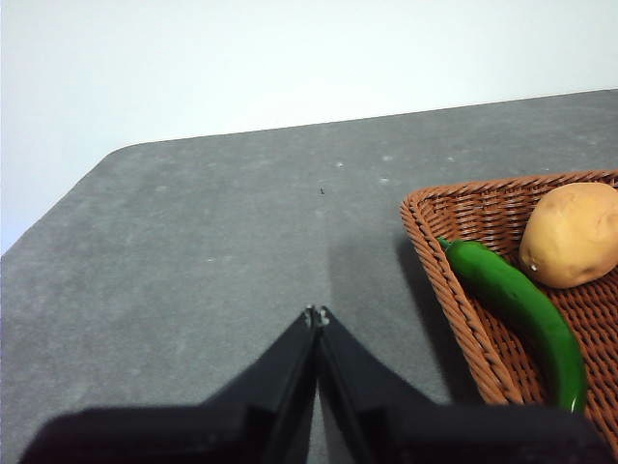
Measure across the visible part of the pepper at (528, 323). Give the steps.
True size ≈ 12.6 cm
Edges: (468, 240), (586, 401)
Size in the image = √((586 − 468)² + (401 − 240)²) = 200 px
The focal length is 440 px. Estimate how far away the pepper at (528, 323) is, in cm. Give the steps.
Distance = focal length × true size / size in the image = 440 × 12.6 / 200 = 27.7 cm
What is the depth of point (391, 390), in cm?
8.3
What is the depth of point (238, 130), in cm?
75.3
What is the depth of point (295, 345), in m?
0.103
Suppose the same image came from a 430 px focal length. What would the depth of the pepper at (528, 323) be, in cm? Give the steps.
Distance = focal length × true size / size in the image = 430 × 12.6 / 200 = 27.1 cm
